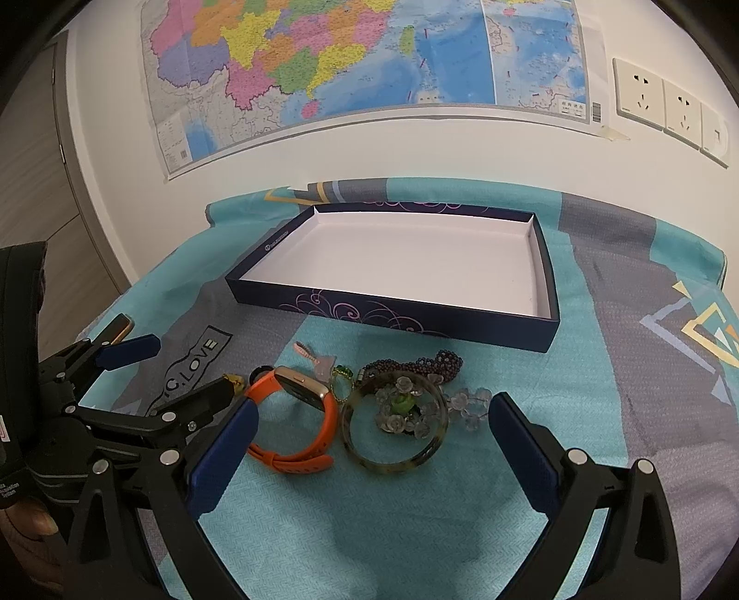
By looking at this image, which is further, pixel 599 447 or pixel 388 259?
pixel 388 259

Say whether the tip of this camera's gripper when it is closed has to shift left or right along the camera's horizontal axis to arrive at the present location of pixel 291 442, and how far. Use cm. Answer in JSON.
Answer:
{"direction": "left", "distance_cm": 5.0}

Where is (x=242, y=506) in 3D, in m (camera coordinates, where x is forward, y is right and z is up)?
(0.126, -0.075, -0.109)

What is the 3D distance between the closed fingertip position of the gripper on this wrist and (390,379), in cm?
4.6

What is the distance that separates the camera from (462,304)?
225mm

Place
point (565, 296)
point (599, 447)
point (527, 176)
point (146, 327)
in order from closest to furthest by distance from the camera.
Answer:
1. point (599, 447)
2. point (565, 296)
3. point (146, 327)
4. point (527, 176)

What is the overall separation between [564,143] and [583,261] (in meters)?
0.17

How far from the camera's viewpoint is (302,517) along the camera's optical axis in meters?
0.12

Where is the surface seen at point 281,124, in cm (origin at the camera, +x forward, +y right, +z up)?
(38.6, -15.6, 33.6)

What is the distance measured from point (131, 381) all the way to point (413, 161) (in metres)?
0.46

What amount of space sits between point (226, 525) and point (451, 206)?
1.213 ft

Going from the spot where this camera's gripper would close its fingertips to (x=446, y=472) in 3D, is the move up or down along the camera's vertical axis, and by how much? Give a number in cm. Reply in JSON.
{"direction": "down", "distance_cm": 4.5}

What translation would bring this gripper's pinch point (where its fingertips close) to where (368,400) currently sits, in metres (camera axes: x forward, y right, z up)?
(0.045, -0.003, -0.015)

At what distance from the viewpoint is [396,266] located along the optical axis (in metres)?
0.28

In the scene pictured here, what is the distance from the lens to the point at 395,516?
0.12 metres

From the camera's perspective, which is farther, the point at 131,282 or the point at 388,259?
the point at 131,282

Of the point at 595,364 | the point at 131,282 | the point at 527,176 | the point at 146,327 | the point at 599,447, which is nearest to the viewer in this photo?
the point at 599,447

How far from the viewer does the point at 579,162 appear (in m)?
0.26

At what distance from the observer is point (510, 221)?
29.1 cm

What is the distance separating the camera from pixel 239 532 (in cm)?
11.3

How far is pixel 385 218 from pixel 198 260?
1.005 ft

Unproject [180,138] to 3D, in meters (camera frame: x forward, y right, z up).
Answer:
(0.459, -0.459, 0.434)

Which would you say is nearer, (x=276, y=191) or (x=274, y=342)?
(x=274, y=342)

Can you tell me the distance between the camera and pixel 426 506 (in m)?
0.12

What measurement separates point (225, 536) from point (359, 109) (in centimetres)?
49.5

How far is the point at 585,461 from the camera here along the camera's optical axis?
56 millimetres

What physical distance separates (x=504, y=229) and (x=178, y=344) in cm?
38.5
